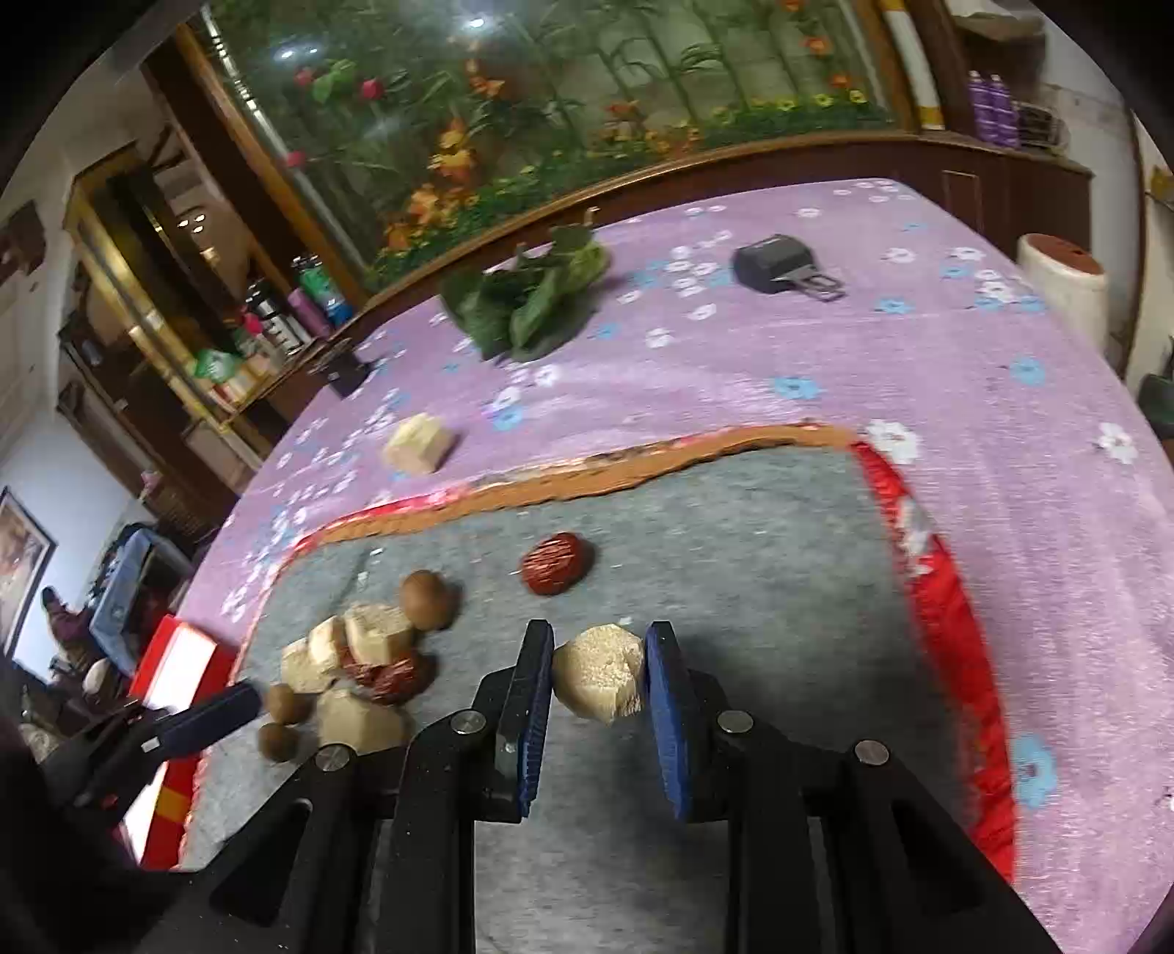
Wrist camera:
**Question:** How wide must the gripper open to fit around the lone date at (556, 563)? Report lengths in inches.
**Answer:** 0.8 in

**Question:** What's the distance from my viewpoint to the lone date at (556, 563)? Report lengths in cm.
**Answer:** 17.0 cm

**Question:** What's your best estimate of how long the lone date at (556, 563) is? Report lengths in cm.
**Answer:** 3.0 cm

